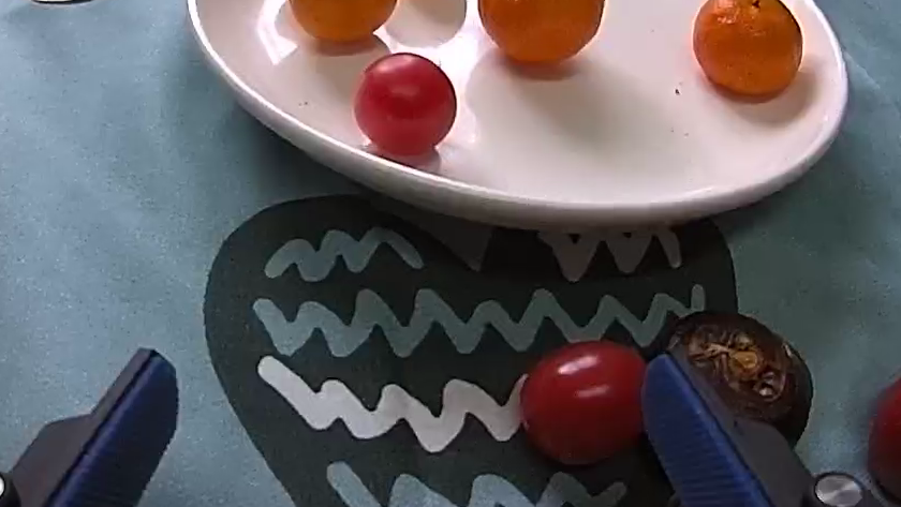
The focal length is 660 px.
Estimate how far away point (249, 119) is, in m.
0.211
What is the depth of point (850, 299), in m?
0.172
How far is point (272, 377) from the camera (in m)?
0.150
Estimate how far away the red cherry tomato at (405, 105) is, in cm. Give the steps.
Physical size: about 2.9 cm
Edges: (367, 67), (440, 140)
Size in the image = sqrt((440 - 367)^2 + (140 - 67)^2) = 103 px
Depth = focal length * physical size / size in the image = 660 * 2.9 / 103 = 18.6 cm
